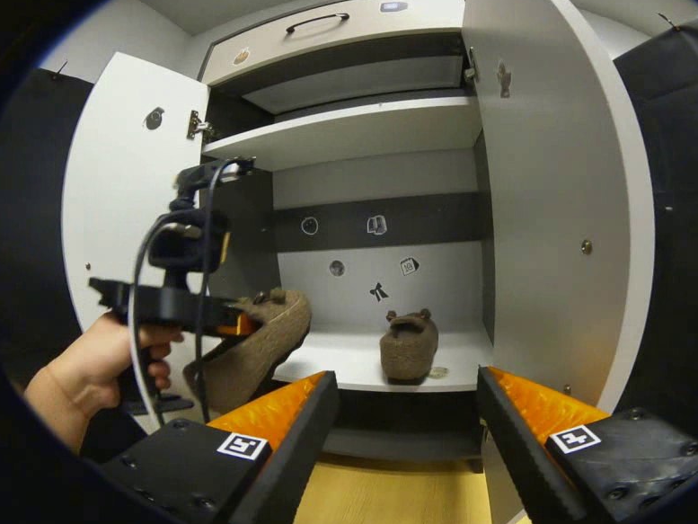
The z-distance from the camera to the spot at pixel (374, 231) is 0.659 m.
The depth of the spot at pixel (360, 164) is 0.643 m.
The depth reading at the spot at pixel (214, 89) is 0.427 m.
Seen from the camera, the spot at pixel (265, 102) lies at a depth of 0.567 m.
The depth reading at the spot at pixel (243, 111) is 0.537 m.
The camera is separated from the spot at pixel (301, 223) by 0.709 m.
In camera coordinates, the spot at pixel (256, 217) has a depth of 0.649 m.
